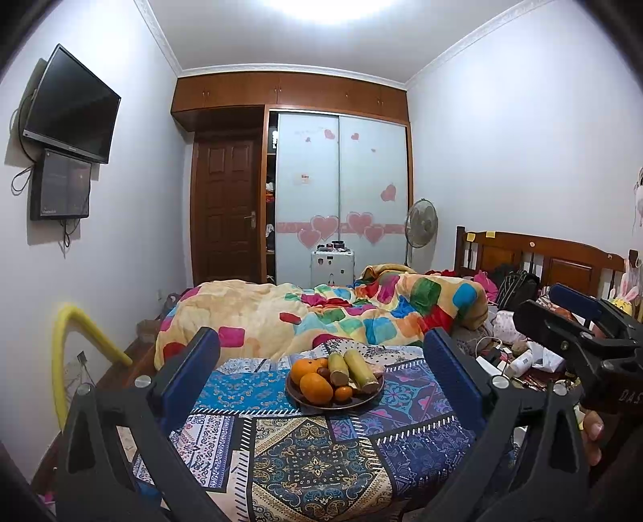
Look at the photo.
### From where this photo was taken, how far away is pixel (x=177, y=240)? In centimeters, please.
From the lens, pixel (x=177, y=240) is about 240.0 centimeters away.

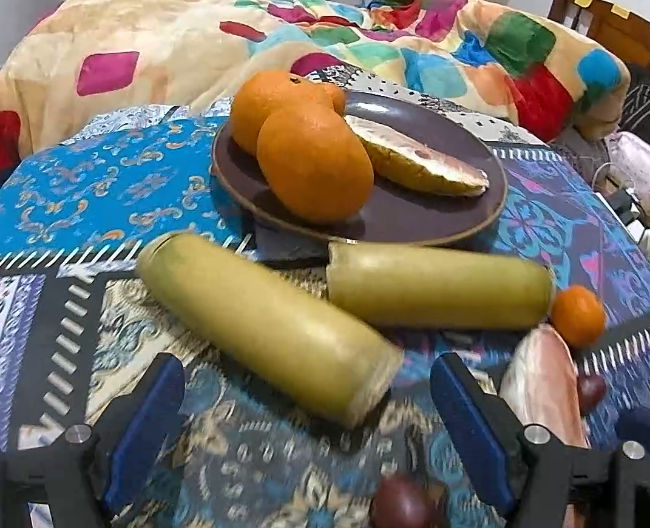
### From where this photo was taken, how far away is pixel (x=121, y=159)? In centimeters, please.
From the lens, pixel (x=121, y=159) is about 22.9 centimeters away.

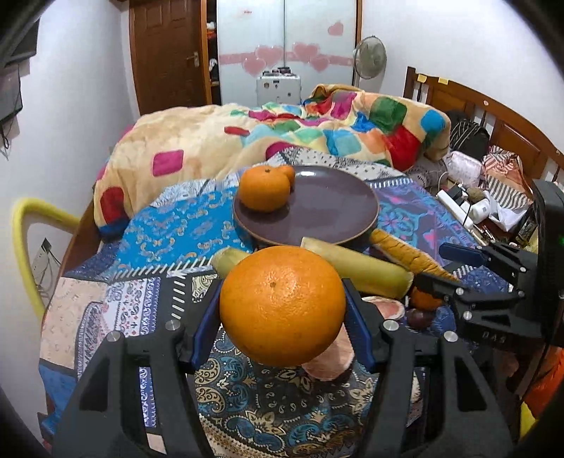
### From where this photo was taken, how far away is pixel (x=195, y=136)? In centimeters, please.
From the lens, pixel (x=195, y=136) is about 57.5 centimeters away.

